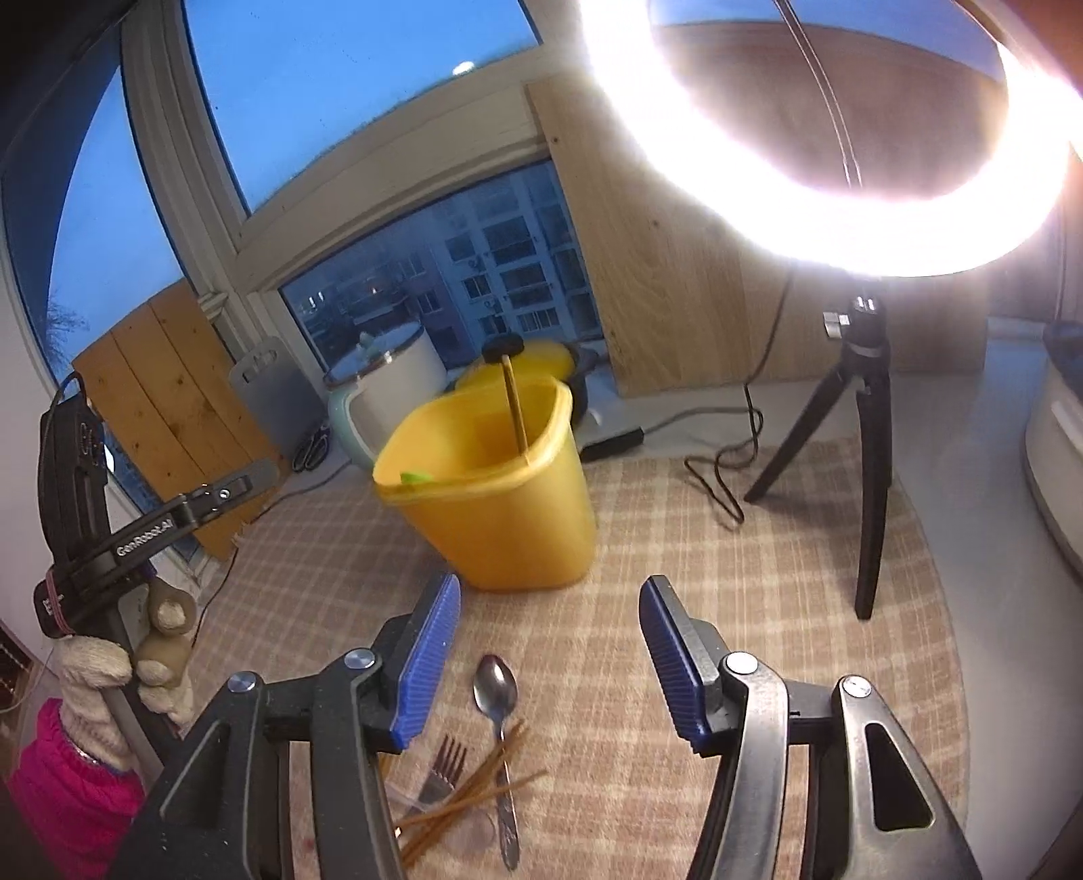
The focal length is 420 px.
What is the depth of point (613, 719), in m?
0.241
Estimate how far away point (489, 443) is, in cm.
36.2
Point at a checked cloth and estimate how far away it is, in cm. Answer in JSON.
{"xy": [779, 610], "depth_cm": 25.5}
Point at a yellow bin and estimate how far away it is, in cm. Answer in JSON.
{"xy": [501, 501], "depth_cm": 25.7}
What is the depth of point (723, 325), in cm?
43.0
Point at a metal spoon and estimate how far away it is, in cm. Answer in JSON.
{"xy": [498, 705], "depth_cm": 26.7}
